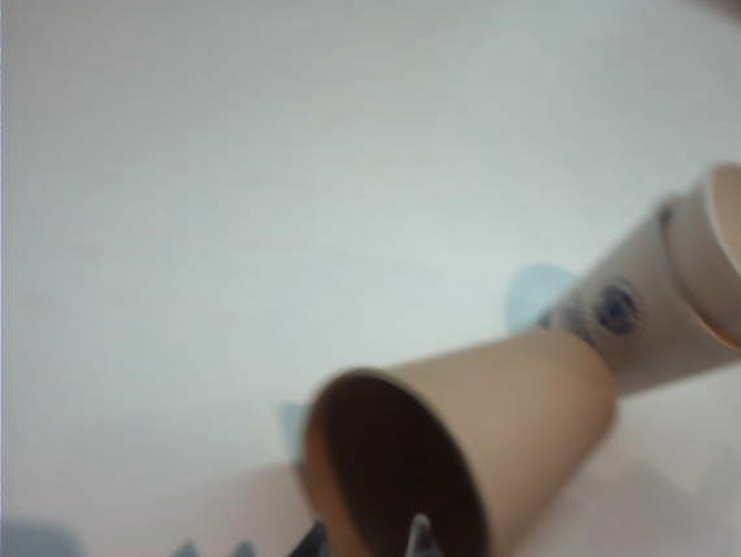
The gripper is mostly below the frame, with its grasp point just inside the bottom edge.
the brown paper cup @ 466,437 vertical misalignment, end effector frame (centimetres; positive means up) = -2.3
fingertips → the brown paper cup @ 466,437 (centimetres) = 6.0
